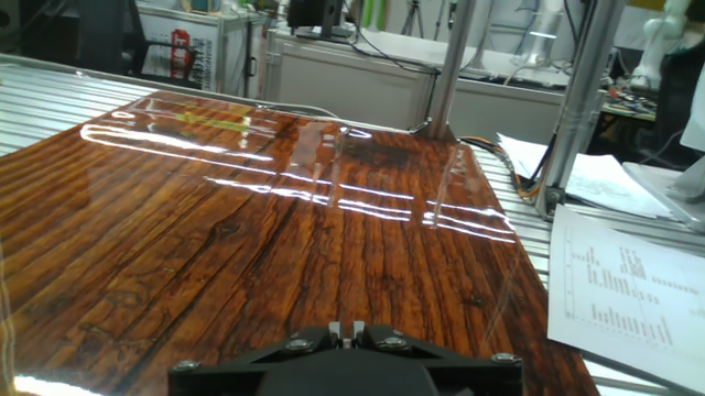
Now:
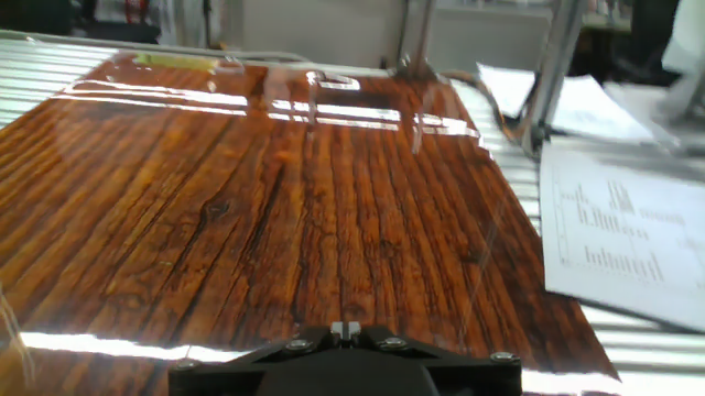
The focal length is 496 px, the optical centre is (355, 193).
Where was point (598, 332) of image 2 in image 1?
[600, 387]
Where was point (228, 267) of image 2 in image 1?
[229, 281]
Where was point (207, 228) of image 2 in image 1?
[214, 244]
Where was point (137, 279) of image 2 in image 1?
[138, 281]
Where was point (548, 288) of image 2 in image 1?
[550, 337]
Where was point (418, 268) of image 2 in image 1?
[418, 304]
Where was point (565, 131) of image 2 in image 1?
[580, 199]
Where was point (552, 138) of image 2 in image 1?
[566, 202]
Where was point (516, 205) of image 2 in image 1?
[524, 259]
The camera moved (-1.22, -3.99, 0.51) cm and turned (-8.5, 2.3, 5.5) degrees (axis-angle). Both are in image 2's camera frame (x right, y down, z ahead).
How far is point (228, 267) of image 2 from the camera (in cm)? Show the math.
Match in image 1: (229, 281)
Lens distortion: small
With the camera's turn undone = (229, 281) rotated by (8.5, -2.3, -5.5) degrees = (215, 220)
Shift in y = 220 - 267 = -47 px
Pixels from centre = 220 - 193 = 27 px
Depth = (focal length · move down - pixels from centre · move ahead) / shift = (496 · (-3.99) - 27 · 0.51) / (-47) = (-1979.04 - 13.77) / (-47) = -1992.81 / (-47) = 42.4 cm
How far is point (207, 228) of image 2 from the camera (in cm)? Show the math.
Match in image 1: (214, 244)
Lens distortion: small
With the camera's turn undone = (214, 244) rotated by (8.5, -2.3, -5.5) degrees = (195, 185)
Shift in y = 185 - 228 = -43 px
Pixels from centre = 185 - 193 = -8 px
Depth = (focal length · move down - pixels from centre · move ahead) / shift = (496 · (-3.99) - (-8) · 0.51) / (-43) = (-1979.04 - (-4.08)) / (-43) = -1974.96 / (-43) = 45.9 cm
